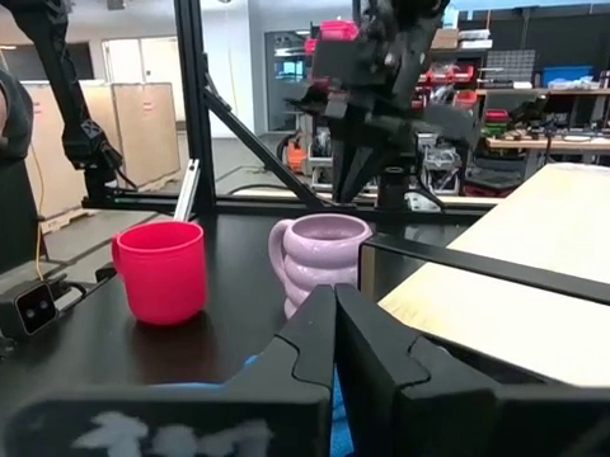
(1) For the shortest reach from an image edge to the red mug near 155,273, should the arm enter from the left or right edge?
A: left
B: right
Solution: A
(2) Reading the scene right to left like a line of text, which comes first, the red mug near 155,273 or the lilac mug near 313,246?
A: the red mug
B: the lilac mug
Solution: B
